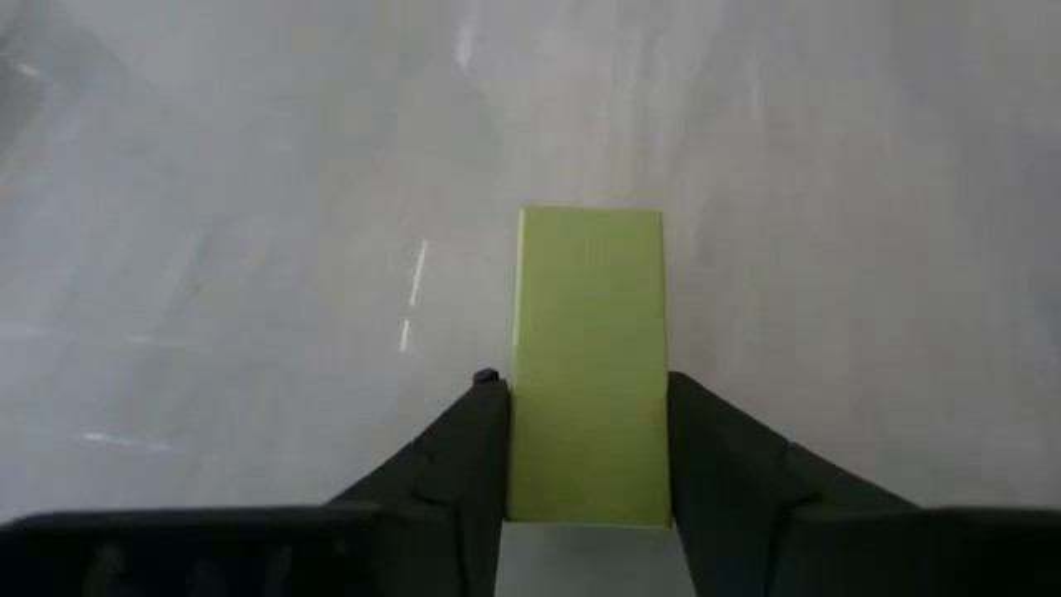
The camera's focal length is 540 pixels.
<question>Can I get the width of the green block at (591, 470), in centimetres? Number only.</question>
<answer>2.8</answer>
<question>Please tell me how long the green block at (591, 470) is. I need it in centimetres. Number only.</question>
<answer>5.8</answer>
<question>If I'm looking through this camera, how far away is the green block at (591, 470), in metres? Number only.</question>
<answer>0.093</answer>
